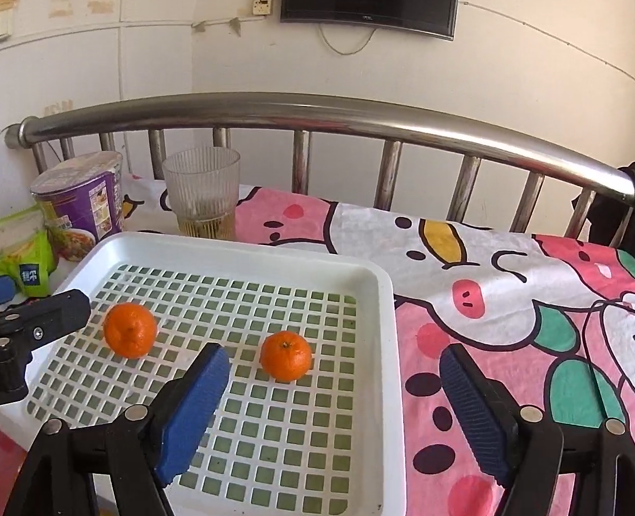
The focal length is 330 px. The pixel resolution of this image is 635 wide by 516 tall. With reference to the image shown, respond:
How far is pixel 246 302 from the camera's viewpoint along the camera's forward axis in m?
0.291

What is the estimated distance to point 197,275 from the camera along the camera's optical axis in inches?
12.43

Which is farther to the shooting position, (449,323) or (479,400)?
(449,323)

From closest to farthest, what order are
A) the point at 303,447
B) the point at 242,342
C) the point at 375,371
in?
the point at 303,447 → the point at 375,371 → the point at 242,342

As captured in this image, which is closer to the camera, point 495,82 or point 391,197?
point 391,197

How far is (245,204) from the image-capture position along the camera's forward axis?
1.507ft

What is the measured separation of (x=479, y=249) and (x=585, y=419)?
27.2 centimetres

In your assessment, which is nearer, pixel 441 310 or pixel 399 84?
pixel 441 310

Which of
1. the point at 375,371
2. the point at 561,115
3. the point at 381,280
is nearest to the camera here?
the point at 375,371

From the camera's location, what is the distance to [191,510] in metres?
0.123

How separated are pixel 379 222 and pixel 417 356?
0.737 ft

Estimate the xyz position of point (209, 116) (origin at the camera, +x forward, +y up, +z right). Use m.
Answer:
(0.472, 0.230, -0.176)

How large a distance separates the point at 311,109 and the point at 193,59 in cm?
135.3

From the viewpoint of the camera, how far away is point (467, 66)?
116.1 cm

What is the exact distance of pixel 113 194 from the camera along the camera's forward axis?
33.0cm

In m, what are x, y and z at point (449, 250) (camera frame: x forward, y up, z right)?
(0.405, 0.011, 0.175)

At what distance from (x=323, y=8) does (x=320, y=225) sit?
120.7 cm

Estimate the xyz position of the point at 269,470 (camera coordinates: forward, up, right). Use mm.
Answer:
(171, -133, -32)

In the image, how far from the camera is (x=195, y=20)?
1.217m

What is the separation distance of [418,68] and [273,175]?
35.42 inches

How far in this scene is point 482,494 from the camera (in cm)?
16.0

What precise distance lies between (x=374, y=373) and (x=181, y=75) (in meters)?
1.641

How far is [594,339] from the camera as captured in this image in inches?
10.71
